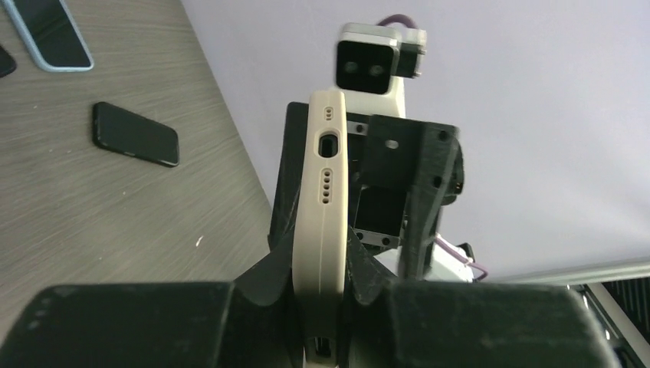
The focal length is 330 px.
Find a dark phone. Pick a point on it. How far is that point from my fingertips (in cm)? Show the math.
Where the fingertips would meet: at (317, 225), depth ≈ 14.9 cm
Dark phone: at (127, 133), depth ≈ 52.3 cm
Ahead = object depth − fingertip depth = 52.3 − 14.9 = 37.4 cm
Right of the fingertips ≈ -31.2 cm
Down from the fingertips ≈ -9.9 cm
Total distance = √(ahead² + right² + down²) = √(37.4² + (-31.2)² + (-9.9)²) = 49.7 cm
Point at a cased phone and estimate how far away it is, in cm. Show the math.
Position in the image: (321, 218)
Edge pixels: (295, 226), (346, 229)
Apparent size = √((346 − 295)² + (229 − 226)²) = 51 px
Real size ≈ 1.3 cm
Distance = focal length × real size / apparent size = 330 × 1.3 / 51 = 8.4 cm
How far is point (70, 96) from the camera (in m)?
0.464
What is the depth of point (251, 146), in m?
0.870
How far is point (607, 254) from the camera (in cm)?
77.8
